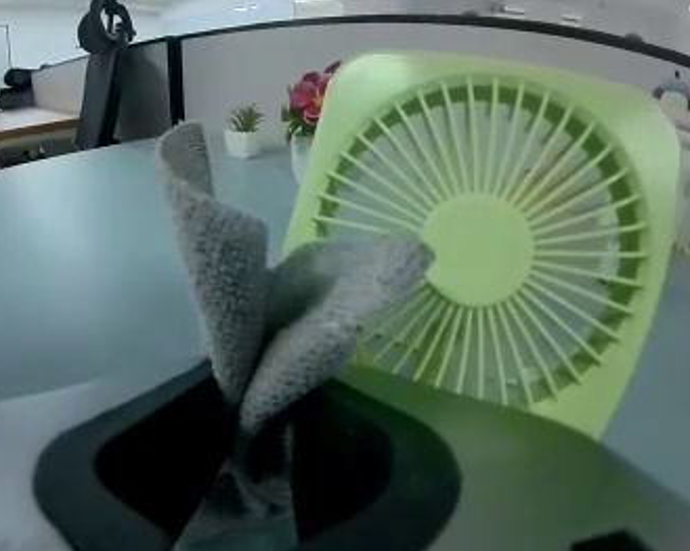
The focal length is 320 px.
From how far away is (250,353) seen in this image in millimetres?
81

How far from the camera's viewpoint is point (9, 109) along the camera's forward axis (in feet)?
3.519

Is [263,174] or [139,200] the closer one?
[139,200]

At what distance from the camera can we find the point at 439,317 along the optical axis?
0.113 meters

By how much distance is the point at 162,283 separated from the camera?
0.200 metres

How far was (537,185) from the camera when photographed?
97mm

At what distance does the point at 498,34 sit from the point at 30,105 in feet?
8.283

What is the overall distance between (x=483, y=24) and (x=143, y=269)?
503mm

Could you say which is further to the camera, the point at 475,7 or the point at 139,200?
the point at 475,7

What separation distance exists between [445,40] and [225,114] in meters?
0.477

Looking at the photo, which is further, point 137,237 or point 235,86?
point 235,86

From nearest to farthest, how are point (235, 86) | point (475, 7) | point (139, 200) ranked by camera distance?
point (139, 200)
point (235, 86)
point (475, 7)

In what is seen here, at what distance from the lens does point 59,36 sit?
2.507 metres

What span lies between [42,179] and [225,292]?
0.485 metres

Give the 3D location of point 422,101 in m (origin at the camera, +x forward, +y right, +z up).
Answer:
(0.099, 0.029, 0.057)

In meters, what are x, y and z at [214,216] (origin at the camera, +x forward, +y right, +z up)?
(0.068, -0.030, 0.013)

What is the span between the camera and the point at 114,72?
1.566ft

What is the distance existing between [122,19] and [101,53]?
136 millimetres

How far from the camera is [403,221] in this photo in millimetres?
112

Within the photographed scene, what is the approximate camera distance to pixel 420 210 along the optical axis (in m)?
0.109

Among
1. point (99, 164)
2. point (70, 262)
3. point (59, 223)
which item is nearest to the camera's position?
point (70, 262)

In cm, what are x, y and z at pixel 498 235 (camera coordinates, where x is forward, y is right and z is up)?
(10.3, 5.0, 1.1)

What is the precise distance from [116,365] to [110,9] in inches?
36.39
